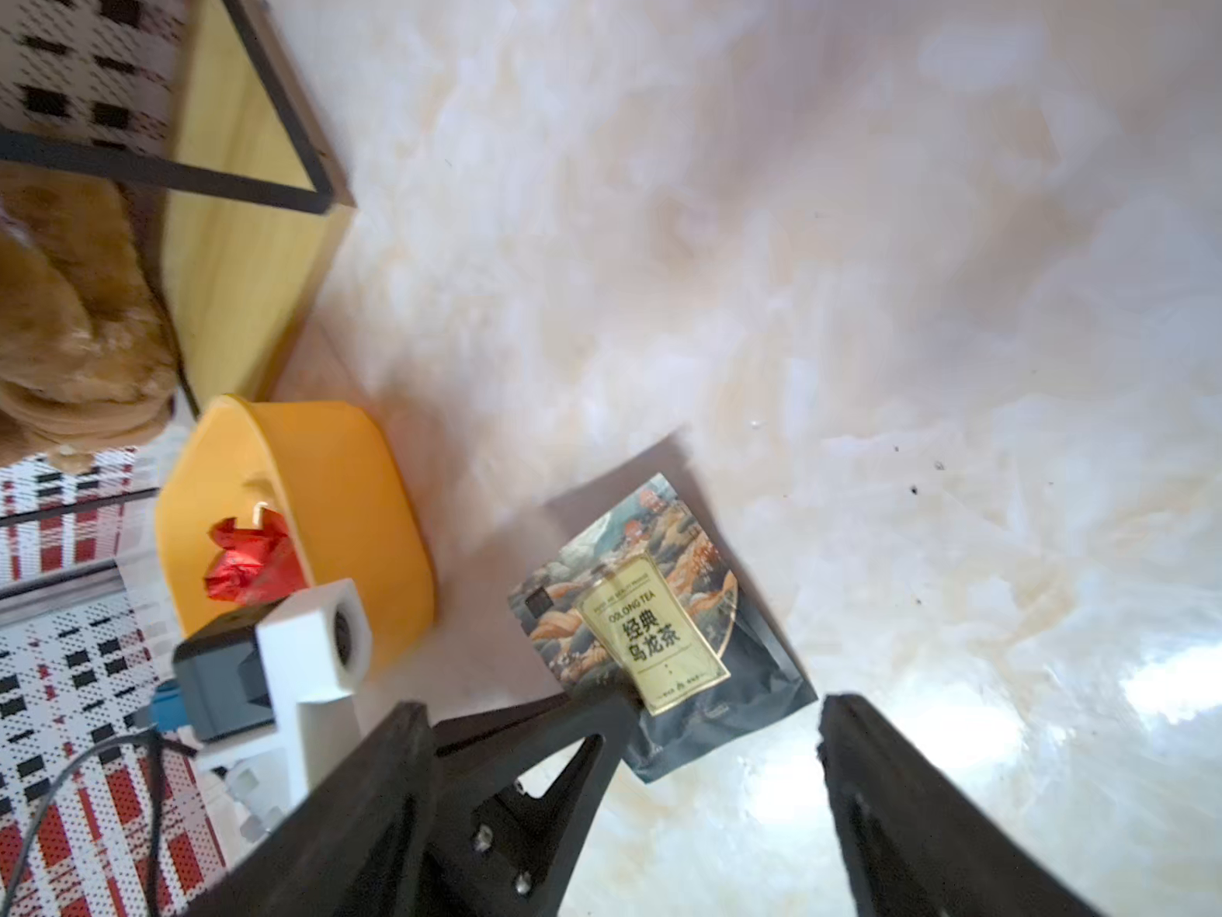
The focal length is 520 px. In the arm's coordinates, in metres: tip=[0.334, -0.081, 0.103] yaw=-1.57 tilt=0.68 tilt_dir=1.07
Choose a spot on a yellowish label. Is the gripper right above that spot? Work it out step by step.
Yellowish label: pixel (647, 613)
Going straight down, the gripper lands at: (789, 574)
Error right in the image ≈ -0.051 m
Error up in the image ≈ -0.025 m
Image right, in the arm's axes = (cos(yaw), sin(yaw)) = (cos(-1.57), sin(-1.57)) = (0.001, -1.000)
Image up, in the arm's axes = (-sin(yaw), cos(yaw)) = (1.000, 0.001)
Move = error right × image right + error up × image up = -0.051 × (0.001, -1.000) + (-0.025) × (1.000, 0.001) = (-0.025, 0.051) m
New position = tip + move = (0.334, -0.081) + (-0.025, 0.051) = (0.309, -0.030) m
Distance to move = √((-0.025)² + 0.051²) = 0.057 m
Lined up (within 0.02 m)? 0.057 ≥ 0.02, so no
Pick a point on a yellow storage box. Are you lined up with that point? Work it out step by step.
Yellow storage box: pixel (358, 470)
Going straight down, the gripper lands at: (789, 574)
Error right in the image ≈ -0.210 m
Error up in the image ≈ 0.010 m
Image right, in the arm's axes = (cos(yaw), sin(yaw)) = (cos(-1.57), sin(-1.57)) = (0.001, -1.000)
Image up, in the arm's axes = (-sin(yaw), cos(yaw)) = (1.000, 0.001)
Move = error right × image right + error up × image up = -0.210 × (0.001, -1.000) + 0.010 × (1.000, 0.001) = (0.010, 0.210) m
New position = tip + move = (0.334, -0.081) + (0.010, 0.210) = (0.344, 0.129) m
Distance to move = √(0.010² + 0.210²) = 0.210 m
Lined up (within 0.02 m)? 0.210 ≥ 0.02, so no
